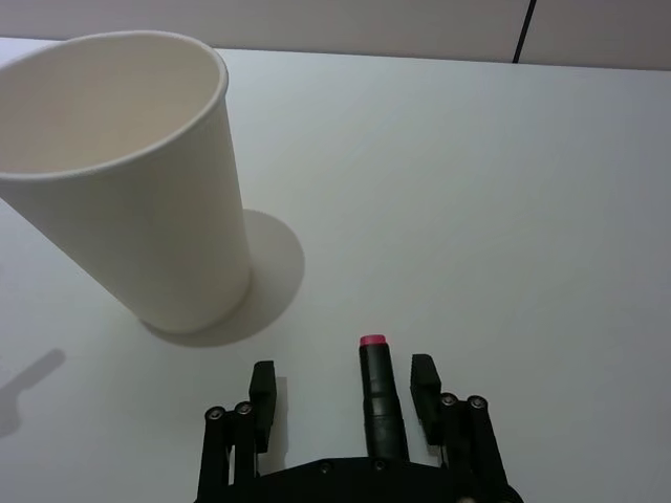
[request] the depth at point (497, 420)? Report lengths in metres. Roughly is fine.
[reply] Depth: 0.17 metres.
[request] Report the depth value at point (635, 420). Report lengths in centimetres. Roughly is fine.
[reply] The depth is 17 centimetres.
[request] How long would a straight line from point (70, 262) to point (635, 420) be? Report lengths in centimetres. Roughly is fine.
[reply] Roughly 29 centimetres in a straight line.
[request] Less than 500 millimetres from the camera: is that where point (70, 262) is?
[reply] Yep
